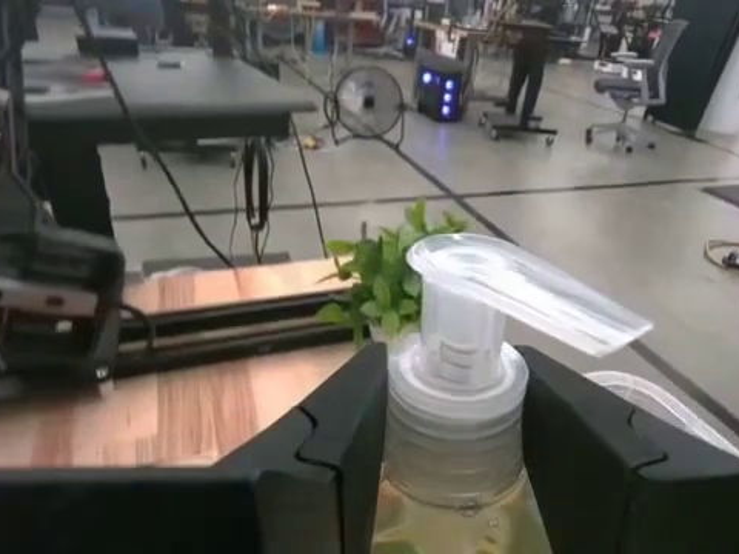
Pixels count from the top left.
Q1. what is distance of point (575, 487) to the camera
Report lengths in centimeters.
A1. Approx. 7.3 cm.

Q2. From where this photo was taken, how far away is point (502, 425)? Report lengths in centimeters.
A2. Approx. 8.8 cm.

Q3. If I'm looking through this camera, how far away is point (401, 479)? Report lengths in centimeters.
A3. Approx. 9.5 cm.

Q4. Point (471, 311) is how far from the camera? Report lengths in centimeters.
A4. Approx. 8.5 cm.

